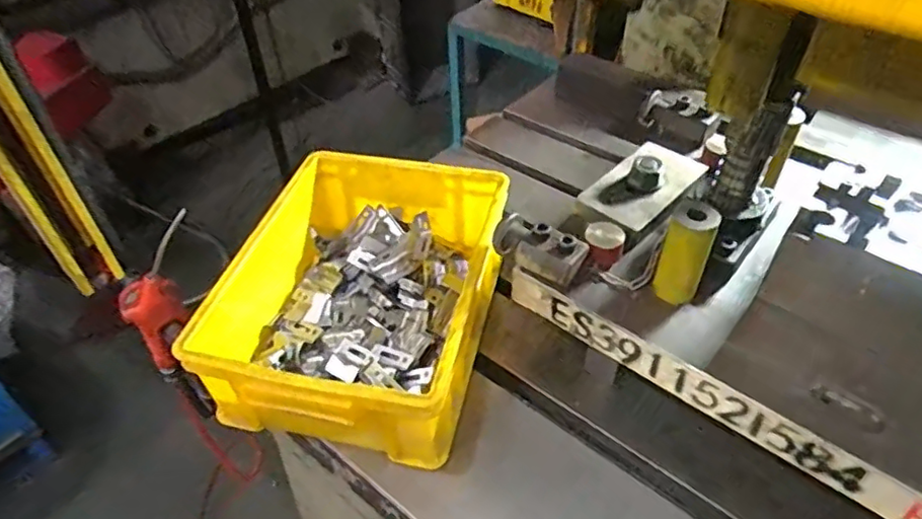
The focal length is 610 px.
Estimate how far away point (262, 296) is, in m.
0.632
